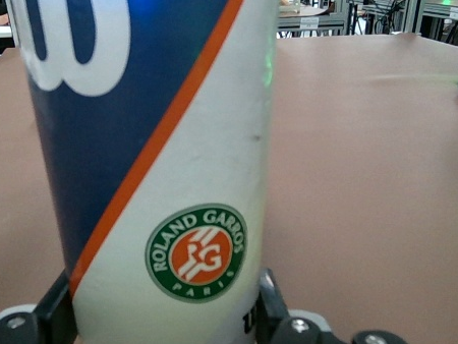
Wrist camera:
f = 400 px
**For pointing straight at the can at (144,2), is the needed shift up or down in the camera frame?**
up

